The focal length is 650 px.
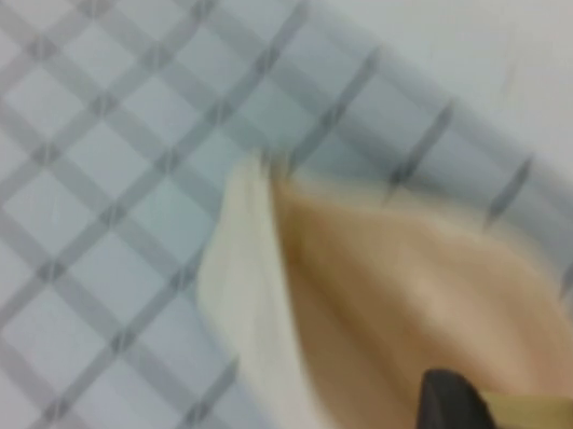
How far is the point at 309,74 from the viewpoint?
0.404 meters

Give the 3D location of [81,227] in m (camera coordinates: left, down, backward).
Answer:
(0.112, 0.007, -0.354)

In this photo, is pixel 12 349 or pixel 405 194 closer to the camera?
pixel 12 349

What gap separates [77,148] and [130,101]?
0.138 feet

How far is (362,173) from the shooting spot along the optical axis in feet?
1.253

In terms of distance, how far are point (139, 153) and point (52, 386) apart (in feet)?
0.447

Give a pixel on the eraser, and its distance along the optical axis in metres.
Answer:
(529, 416), 0.115 metres

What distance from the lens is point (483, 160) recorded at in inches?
15.31

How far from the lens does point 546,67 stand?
0.362 m

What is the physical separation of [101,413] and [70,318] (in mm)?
52

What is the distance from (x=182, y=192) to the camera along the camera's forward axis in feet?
1.208

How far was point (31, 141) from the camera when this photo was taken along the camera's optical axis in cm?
37.0

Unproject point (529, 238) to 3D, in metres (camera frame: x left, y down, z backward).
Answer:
(-0.134, 0.014, -0.371)

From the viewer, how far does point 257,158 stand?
1.251 ft

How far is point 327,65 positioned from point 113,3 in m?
0.137

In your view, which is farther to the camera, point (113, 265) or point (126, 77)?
point (126, 77)

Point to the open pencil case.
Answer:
[352,337]

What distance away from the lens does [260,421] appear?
0.322 m

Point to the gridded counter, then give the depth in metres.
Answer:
[50, 188], 0.361 metres

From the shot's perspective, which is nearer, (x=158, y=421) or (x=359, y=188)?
(x=158, y=421)
